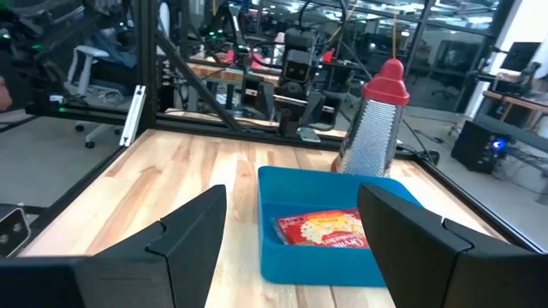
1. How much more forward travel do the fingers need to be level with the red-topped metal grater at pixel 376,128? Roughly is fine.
16 inches
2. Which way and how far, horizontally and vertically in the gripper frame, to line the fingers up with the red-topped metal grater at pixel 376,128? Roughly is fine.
7 inches to the right / 3 inches down
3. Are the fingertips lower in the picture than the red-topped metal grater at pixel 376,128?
yes
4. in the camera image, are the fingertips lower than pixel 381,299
no
